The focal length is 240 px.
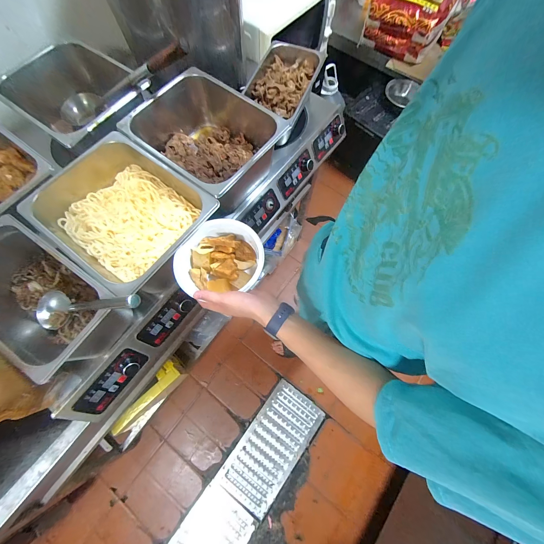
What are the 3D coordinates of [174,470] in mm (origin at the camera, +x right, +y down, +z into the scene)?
(-499, 1012, 1235)

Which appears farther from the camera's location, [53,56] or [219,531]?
[219,531]

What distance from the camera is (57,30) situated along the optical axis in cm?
76.0

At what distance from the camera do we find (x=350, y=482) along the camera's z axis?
4.150ft

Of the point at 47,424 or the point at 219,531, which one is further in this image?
the point at 219,531

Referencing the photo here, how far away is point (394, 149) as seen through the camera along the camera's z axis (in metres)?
0.26

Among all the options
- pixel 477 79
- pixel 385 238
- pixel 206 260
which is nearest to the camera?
pixel 477 79

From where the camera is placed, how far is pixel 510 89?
15.4cm

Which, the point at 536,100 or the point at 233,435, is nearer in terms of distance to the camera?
the point at 536,100

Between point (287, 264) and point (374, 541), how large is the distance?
1.50 meters

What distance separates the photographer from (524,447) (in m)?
0.17

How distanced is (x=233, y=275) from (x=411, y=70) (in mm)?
1775

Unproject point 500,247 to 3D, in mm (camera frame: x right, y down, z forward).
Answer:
(139, -15, 147)

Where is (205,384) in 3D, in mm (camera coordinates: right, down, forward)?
(-369, 626, 1345)

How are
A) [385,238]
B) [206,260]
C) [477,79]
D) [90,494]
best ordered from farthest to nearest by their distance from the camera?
[90,494], [206,260], [385,238], [477,79]

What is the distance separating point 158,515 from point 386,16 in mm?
2823

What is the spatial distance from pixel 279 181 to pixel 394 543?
178.5 centimetres

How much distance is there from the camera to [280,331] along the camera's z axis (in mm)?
395

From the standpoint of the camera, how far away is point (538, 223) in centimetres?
13.4

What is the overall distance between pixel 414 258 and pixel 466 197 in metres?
0.06

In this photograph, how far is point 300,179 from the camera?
2.507ft

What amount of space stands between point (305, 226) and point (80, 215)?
50.93 inches

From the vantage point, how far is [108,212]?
0.56m
